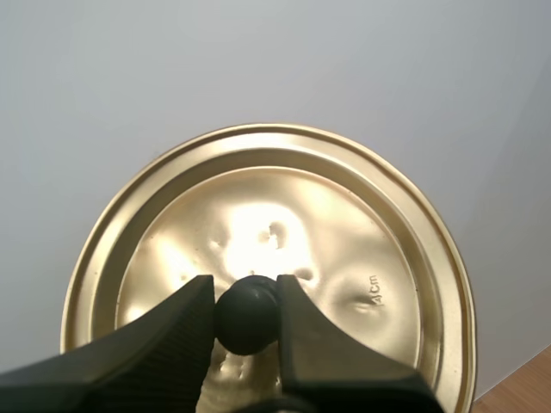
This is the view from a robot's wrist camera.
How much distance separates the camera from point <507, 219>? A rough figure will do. approx. 0.45 m
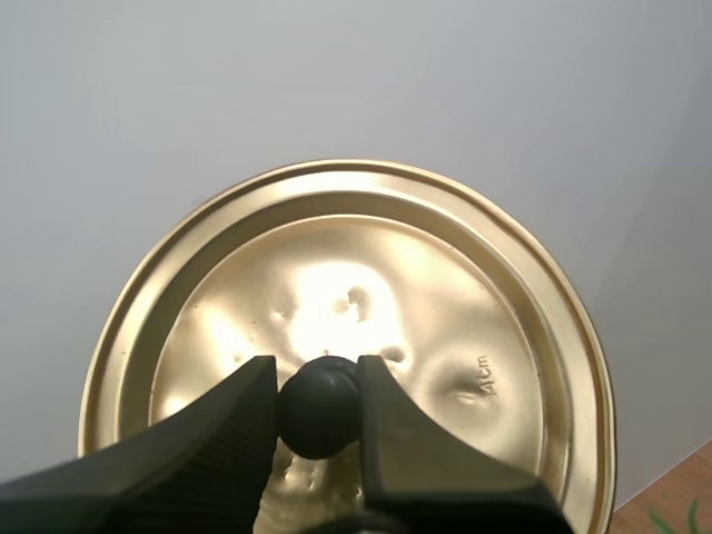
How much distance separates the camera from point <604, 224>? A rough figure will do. approx. 0.45 m
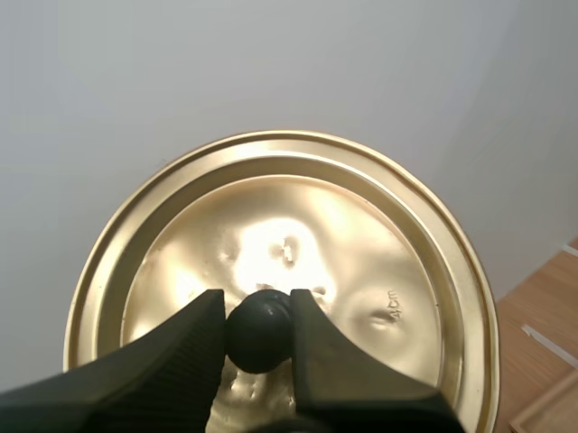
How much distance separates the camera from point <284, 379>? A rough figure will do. approx. 0.13 m
